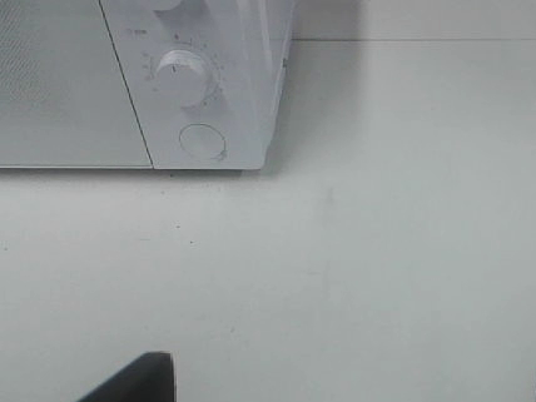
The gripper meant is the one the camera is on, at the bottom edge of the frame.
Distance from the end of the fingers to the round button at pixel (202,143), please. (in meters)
0.409 meters

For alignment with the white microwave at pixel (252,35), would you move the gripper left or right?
left

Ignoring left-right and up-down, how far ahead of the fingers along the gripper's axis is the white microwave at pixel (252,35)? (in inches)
14.9 inches

